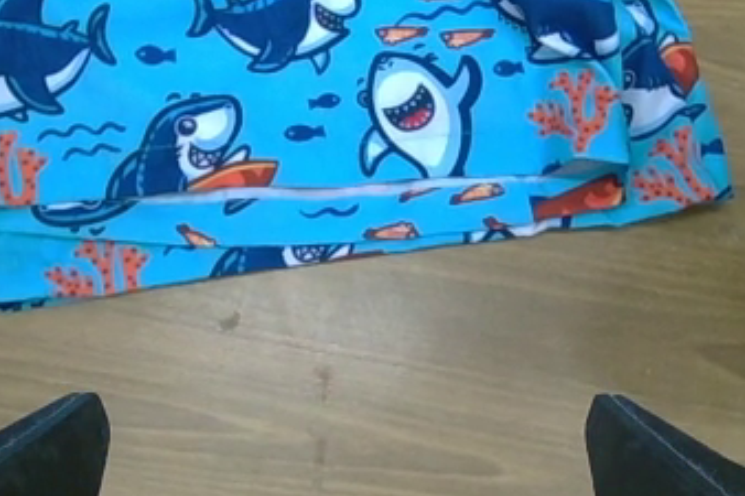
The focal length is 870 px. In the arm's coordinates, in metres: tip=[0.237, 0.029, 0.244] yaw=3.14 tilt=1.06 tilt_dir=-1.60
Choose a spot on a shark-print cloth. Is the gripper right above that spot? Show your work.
Shark-print cloth: at (270, 16)
Where the gripper would land: (346, 442)
Gap right in the image ≈ -0.034 m
Gap up in the image ≈ 0.193 m
Image right, in the arm's axes = (cos(yaw), sin(yaw)) = (cos(3.14), sin(3.14)) = (-1.000, 0.002)
Image up, in the arm's axes = (-sin(yaw), cos(yaw)) = (-0.002, -1.000)
Move = gap right · image right + gap up · image up = -0.034 · (-1.000, 0.002) + 0.193 · (-0.002, -1.000) = (0.034, -0.193) m
Goal = tip + move = (0.237, 0.029) + (0.034, -0.193) = (0.271, -0.164) m
Length of the move = √(0.034² + (-0.193)²) = 0.196 m
Lined up (within 0.02 m)? 0.196 ≥ 0.02, so no
